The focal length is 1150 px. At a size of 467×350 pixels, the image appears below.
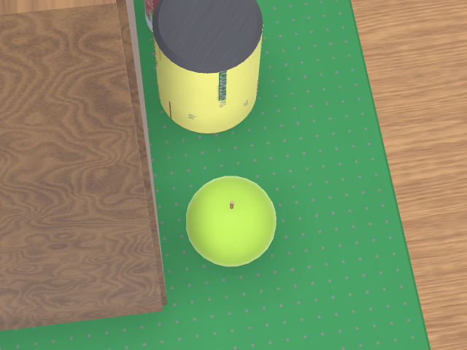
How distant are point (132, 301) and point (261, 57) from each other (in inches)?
8.77

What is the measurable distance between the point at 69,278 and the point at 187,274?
132 mm

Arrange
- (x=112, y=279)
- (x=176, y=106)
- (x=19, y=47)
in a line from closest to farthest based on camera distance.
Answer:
1. (x=19, y=47)
2. (x=112, y=279)
3. (x=176, y=106)

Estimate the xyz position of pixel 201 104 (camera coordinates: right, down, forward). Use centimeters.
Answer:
(-2.2, -4.9, 80.2)

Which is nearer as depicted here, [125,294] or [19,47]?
[19,47]

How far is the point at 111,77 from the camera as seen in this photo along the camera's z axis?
0.46 m

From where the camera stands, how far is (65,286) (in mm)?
719

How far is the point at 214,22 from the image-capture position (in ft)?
2.51

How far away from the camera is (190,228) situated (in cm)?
78.4

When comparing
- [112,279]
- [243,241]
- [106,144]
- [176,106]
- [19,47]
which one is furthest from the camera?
[176,106]

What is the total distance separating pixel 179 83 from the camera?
781 mm

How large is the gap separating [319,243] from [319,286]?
0.103 feet

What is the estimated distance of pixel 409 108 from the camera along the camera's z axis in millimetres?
1889

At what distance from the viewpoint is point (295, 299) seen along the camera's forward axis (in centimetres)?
81.0

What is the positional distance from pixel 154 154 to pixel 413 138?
1081 mm

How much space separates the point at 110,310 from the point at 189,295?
0.06 m

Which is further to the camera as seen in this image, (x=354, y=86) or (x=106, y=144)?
(x=354, y=86)

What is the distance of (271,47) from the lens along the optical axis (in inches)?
34.69

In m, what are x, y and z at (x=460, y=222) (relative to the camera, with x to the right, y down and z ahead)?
(0.358, 0.074, 1.820)

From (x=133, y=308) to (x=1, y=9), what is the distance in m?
0.42

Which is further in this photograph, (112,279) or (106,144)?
(112,279)

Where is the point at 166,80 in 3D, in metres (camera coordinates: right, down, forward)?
(-0.046, -0.065, 0.795)

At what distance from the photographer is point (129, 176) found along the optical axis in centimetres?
55.8
